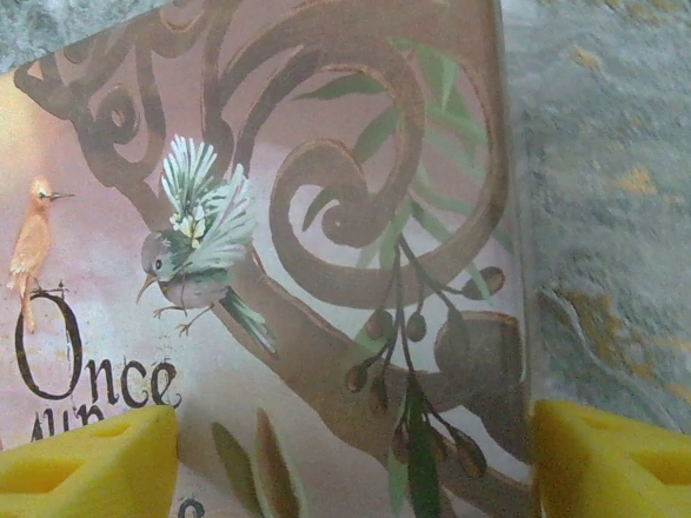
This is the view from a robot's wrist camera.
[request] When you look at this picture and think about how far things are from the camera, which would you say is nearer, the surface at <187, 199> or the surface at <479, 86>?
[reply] the surface at <479, 86>
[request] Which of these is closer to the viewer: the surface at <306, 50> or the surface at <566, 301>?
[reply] the surface at <306, 50>
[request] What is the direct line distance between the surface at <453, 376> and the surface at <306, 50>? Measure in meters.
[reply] 0.060 metres
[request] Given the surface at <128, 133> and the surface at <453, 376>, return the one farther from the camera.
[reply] the surface at <128, 133>
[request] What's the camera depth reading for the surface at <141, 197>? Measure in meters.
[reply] 0.095 metres
